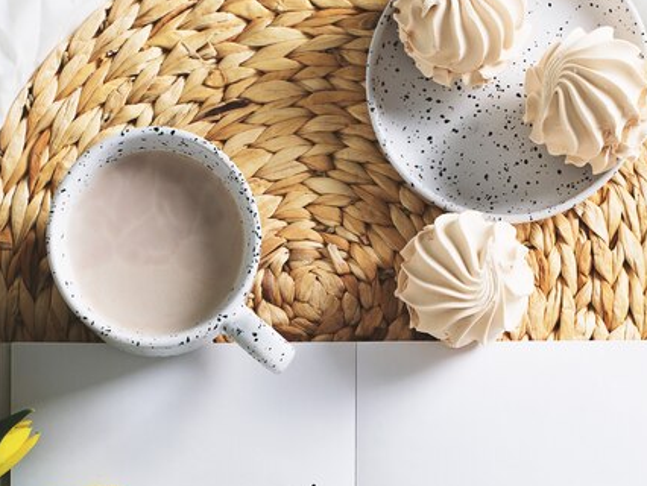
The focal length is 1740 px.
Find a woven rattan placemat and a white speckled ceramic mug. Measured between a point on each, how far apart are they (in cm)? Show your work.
Woven rattan placemat: pixel (299, 154), depth ≈ 85.7 cm
White speckled ceramic mug: pixel (237, 293), depth ≈ 78.7 cm
Gap across the image ≈ 7.6 cm
Depth gap = 85.7 - 78.7 = 7.0 cm
Straight-line distance = sqrt(gap across the image^2 + depth gap^2) = sqrt(7.6^2 + 7.0^2) = 10.3 cm
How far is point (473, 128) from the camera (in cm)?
84.8
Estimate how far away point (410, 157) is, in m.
0.848
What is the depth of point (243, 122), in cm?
85.6
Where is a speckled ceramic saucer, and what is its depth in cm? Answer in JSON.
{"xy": [491, 113], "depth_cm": 85.0}
